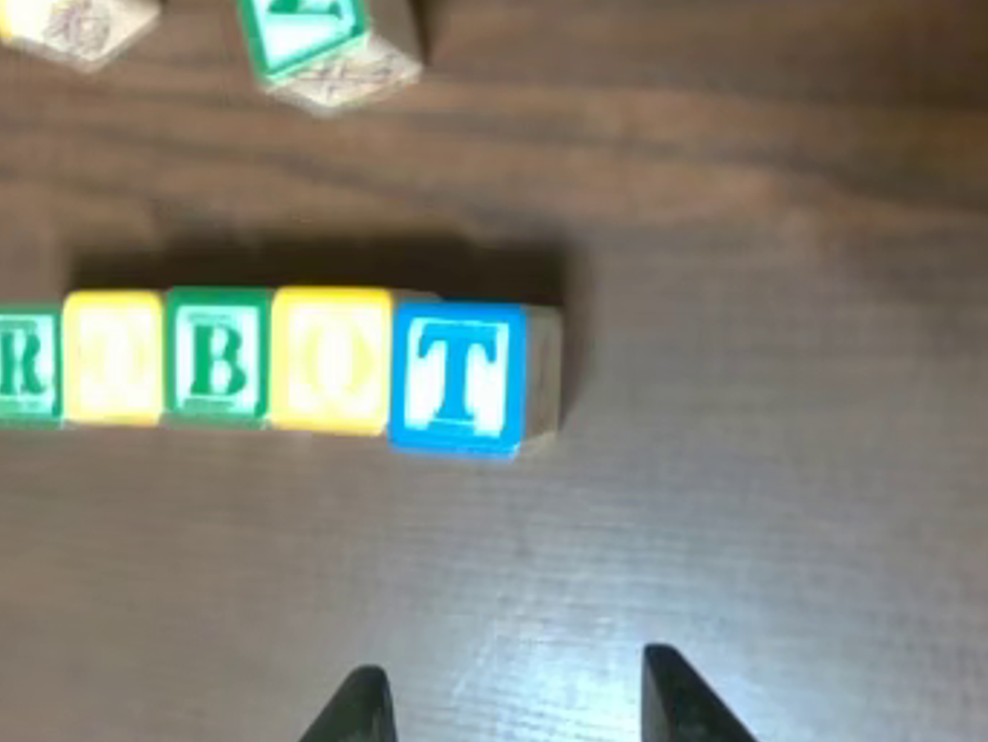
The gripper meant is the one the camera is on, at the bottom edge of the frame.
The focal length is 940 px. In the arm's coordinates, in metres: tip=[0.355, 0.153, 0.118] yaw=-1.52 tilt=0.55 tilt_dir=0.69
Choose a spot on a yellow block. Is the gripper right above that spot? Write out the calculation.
Yellow block: pixel (108, 319)
Spot straight below the gripper: (681, 547)
Offset right in the picture ≈ -0.133 m
Offset up in the picture ≈ 0.053 m
Picture right, in the arm's axes = (cos(yaw), sin(yaw)) = (cos(-1.52), sin(-1.52)) = (0.051, -0.999)
Picture up, in the arm's axes = (-sin(yaw), cos(yaw)) = (0.999, 0.051)
Move = offset right × picture right + offset up × picture up = -0.133 × (0.051, -0.999) + 0.053 × (0.999, 0.051) = (0.046, 0.136) m
Goal = tip + move = (0.355, 0.153) + (0.046, 0.136) = (0.401, 0.289) m
Distance to move = √(0.046² + 0.136²) = 0.144 m
Lined up (within 0.02 m)? 0.144 ≥ 0.02, so no
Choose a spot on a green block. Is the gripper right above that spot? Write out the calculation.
Green block: pixel (218, 319)
Spot straight below the gripper: (681, 547)
Offset right in the picture ≈ -0.101 m
Offset up in the picture ≈ 0.052 m
Picture right, in the arm's axes = (cos(yaw), sin(yaw)) = (cos(-1.52), sin(-1.52)) = (0.051, -0.999)
Picture up, in the arm's axes = (-sin(yaw), cos(yaw)) = (0.999, 0.051)
Move = offset right × picture right + offset up × picture up = -0.101 × (0.051, -0.999) + 0.052 × (0.999, 0.051) = (0.047, 0.104) m
Goal = tip + move = (0.355, 0.153) + (0.047, 0.104) = (0.402, 0.257) m
Distance to move = √(0.047² + 0.104²) = 0.114 m
Lined up (within 0.02 m)? 0.114 ≥ 0.02, so no
